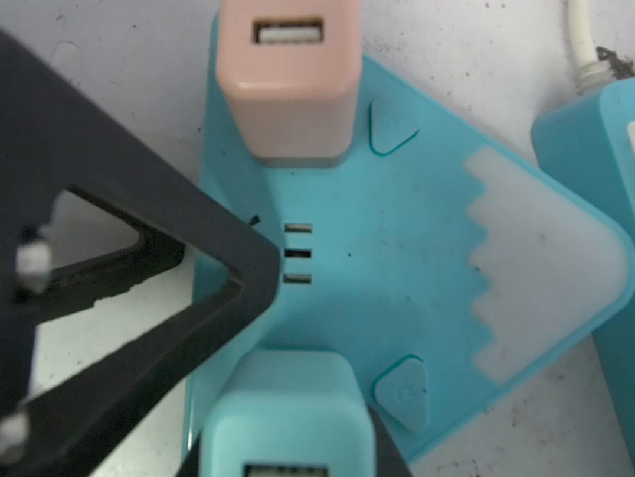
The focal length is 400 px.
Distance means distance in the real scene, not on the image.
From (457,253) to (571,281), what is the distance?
0.029 metres

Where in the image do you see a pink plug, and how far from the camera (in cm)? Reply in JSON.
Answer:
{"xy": [289, 14], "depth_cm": 6.6}

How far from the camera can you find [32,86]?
42mm

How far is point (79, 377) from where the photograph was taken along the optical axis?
67 mm

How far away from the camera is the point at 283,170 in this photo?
0.349ft

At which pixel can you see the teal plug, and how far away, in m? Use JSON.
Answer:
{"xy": [280, 437], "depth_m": 0.063}

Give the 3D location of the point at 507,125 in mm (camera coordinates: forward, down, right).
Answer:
(166, -44, 77)

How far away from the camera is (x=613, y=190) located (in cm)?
14.1

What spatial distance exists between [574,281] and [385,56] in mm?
100

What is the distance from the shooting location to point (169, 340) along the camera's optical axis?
0.256ft

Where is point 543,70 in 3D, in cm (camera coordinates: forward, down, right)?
(17.2, -6.8, 9.5)

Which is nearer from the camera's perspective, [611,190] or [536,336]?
[536,336]

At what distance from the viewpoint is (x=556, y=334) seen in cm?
10.7

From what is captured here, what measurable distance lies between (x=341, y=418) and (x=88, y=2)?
0.156 meters

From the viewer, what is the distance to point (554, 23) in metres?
0.175

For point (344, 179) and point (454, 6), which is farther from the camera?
point (454, 6)

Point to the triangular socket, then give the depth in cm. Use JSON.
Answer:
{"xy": [372, 259], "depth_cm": 10.7}

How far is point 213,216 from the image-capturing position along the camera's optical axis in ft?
0.257

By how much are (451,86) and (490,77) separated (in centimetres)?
1.8

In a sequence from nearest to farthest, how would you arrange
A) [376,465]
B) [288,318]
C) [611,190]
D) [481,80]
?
[376,465]
[288,318]
[611,190]
[481,80]
